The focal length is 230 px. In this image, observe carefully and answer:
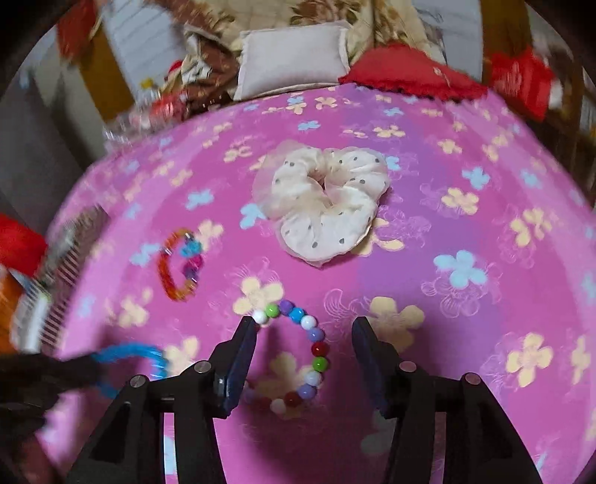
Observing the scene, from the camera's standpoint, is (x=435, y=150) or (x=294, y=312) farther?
(x=435, y=150)

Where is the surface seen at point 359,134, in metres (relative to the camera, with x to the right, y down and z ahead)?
(0.081, -0.177, 0.272)

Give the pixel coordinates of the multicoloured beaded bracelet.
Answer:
(316, 352)

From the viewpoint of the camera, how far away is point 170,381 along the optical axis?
0.067 metres

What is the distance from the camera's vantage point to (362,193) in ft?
0.538

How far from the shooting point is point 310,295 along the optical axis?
0.155 meters

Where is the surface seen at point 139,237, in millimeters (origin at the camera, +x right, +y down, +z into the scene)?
(-206, -35, 240)

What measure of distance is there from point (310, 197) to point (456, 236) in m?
0.125

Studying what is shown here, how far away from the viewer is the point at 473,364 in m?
0.103

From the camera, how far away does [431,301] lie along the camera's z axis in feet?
0.439

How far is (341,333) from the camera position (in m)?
0.136

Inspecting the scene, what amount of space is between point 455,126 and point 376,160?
238 mm

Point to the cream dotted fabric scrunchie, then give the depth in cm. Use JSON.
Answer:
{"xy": [322, 201], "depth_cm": 16.9}

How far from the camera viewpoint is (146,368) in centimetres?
14.2

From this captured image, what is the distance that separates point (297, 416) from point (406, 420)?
0.082 metres

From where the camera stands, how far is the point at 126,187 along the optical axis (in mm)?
359

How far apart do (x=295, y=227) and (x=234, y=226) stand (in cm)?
7.3

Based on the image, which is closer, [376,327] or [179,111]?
[376,327]

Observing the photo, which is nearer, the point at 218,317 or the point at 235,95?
the point at 218,317
